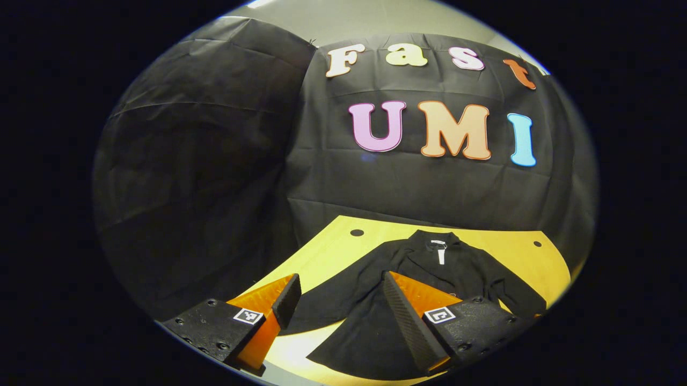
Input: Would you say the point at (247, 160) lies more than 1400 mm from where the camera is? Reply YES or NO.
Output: NO.
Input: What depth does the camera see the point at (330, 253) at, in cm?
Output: 47.6 cm.
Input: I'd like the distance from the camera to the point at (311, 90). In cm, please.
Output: 87.1 cm.
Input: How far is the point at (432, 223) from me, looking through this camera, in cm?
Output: 73.5 cm.
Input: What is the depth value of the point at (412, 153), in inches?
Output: 28.2 in.
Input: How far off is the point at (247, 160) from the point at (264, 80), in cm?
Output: 47.4 cm.
